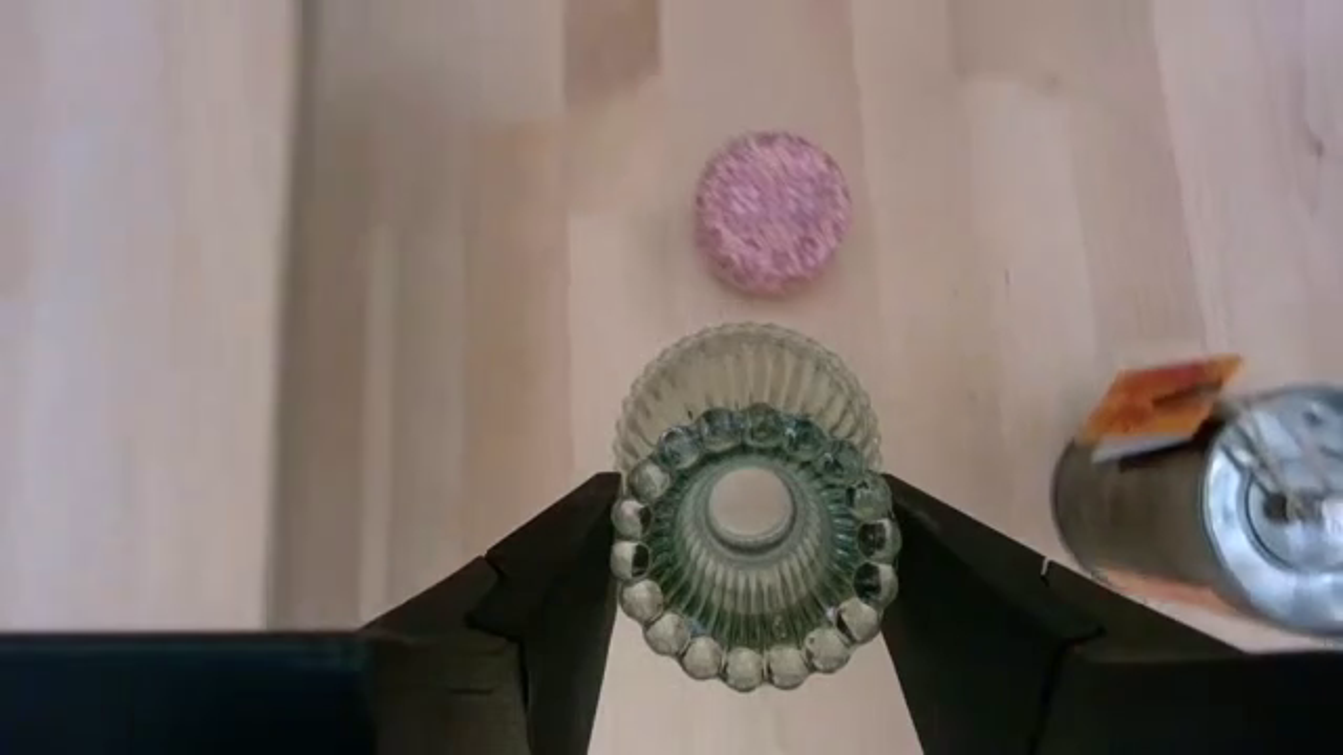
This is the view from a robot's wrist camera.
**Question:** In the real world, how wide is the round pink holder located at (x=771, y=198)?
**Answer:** 6.2 centimeters.

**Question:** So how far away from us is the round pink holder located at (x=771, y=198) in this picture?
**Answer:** 27.3 centimeters.

